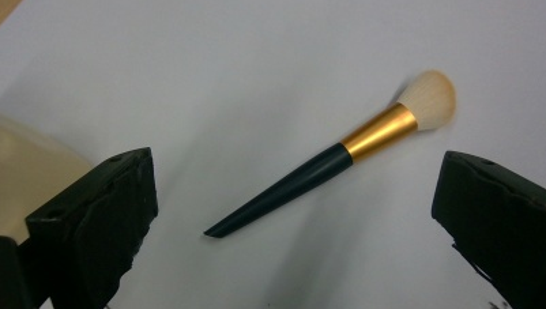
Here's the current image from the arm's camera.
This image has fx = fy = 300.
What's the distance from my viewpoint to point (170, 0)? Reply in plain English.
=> The distance from the camera to point (170, 0) is 25.1cm.
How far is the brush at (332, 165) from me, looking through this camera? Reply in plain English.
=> Measured from the camera, the brush at (332, 165) is 17.8cm away.
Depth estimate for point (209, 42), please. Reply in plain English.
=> From the viewpoint of this photo, point (209, 42) is 23.3cm away.
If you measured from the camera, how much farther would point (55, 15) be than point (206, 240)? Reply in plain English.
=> How much farther point (55, 15) is than point (206, 240) from the camera: 7.3cm.
